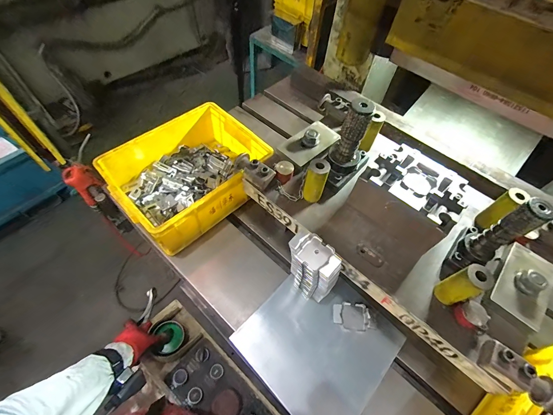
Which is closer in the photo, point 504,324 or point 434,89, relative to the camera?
point 504,324

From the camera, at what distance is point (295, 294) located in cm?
60.7

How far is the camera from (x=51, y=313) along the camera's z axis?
57.39 inches

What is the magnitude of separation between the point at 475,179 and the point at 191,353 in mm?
900

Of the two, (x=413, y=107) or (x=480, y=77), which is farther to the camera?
(x=413, y=107)

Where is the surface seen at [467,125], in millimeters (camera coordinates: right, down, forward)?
(761, -325, 1085)

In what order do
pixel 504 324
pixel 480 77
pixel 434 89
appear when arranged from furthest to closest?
pixel 434 89
pixel 504 324
pixel 480 77

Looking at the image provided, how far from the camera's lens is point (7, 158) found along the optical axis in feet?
4.92

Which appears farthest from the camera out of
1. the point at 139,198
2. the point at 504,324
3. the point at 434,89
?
the point at 434,89

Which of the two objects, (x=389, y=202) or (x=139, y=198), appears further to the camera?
(x=139, y=198)

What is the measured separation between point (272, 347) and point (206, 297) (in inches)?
6.88

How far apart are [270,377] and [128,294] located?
1364mm

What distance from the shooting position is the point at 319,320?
0.59 m

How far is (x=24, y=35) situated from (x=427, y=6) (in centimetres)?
244.5

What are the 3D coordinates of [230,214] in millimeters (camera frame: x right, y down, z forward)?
(-122, 19, 712)

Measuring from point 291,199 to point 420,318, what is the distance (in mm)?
320

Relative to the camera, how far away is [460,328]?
0.46m

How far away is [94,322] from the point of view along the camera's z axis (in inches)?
59.73

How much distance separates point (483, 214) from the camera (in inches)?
22.43

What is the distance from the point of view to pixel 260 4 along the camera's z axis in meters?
1.85

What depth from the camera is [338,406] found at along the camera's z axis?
504 mm

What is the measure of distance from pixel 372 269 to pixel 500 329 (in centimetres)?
22.8

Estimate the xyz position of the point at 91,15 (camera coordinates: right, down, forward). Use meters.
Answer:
(-1.374, -1.423, 2.022)
